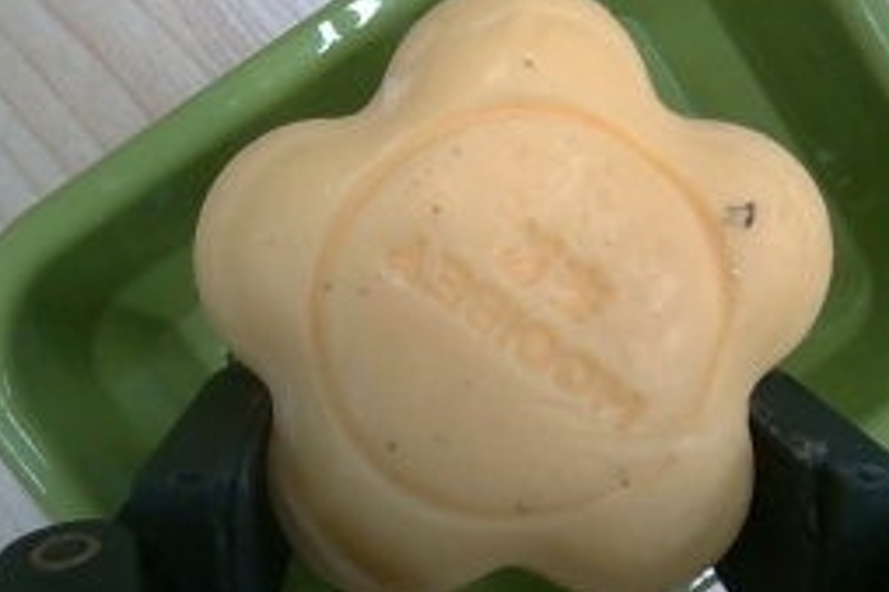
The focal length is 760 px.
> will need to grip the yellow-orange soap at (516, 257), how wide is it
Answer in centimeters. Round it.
6cm
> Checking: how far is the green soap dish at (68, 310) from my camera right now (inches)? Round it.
4in
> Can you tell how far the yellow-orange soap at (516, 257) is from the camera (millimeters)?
66mm
